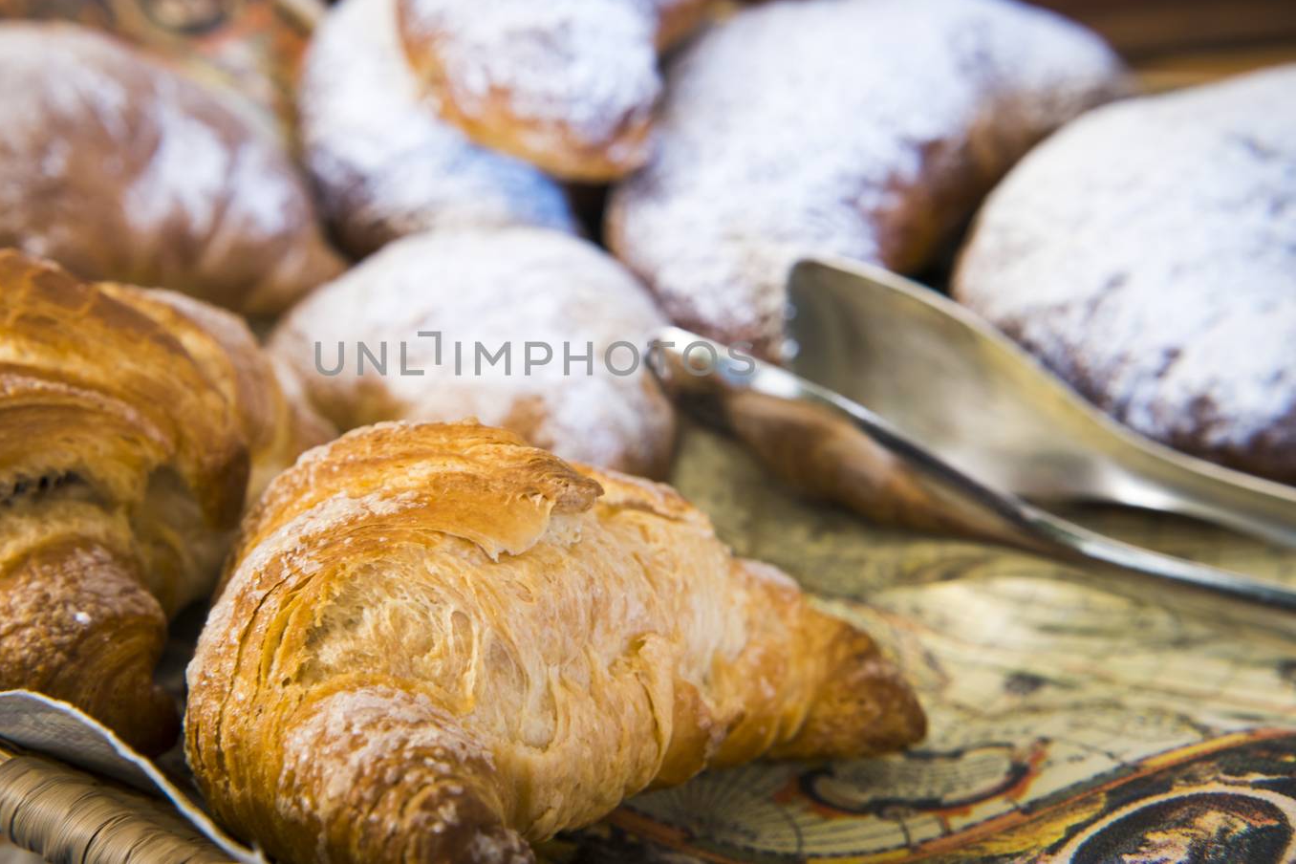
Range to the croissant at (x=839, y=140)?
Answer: 40.6 cm
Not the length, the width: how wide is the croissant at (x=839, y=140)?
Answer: 7.2 cm
